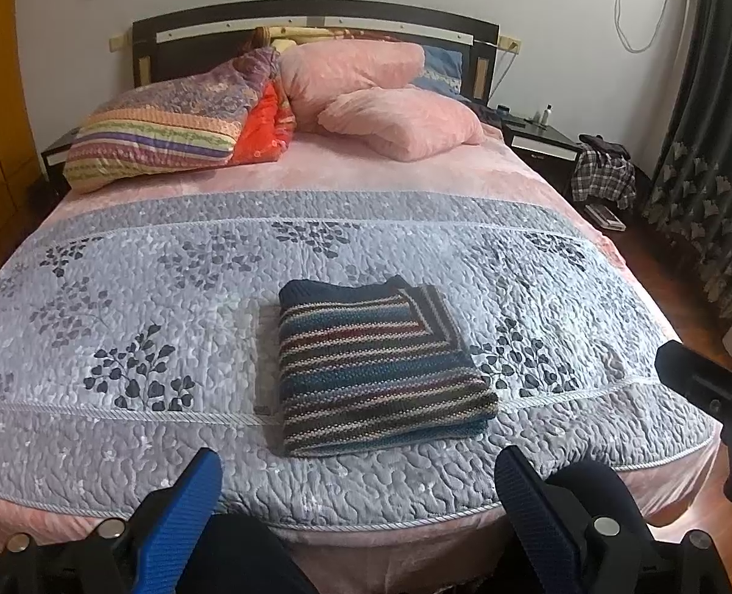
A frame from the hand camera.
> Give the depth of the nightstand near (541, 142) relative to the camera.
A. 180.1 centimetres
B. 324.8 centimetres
A.
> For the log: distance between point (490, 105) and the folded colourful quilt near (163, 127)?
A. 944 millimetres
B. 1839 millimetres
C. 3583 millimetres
B.
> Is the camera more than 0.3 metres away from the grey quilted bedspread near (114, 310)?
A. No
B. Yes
B.
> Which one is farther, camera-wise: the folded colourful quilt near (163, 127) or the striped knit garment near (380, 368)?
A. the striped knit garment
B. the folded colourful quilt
B.
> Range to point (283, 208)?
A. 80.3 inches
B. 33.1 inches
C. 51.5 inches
B.
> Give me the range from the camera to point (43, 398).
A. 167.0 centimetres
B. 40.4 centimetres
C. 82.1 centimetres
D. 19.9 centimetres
B.
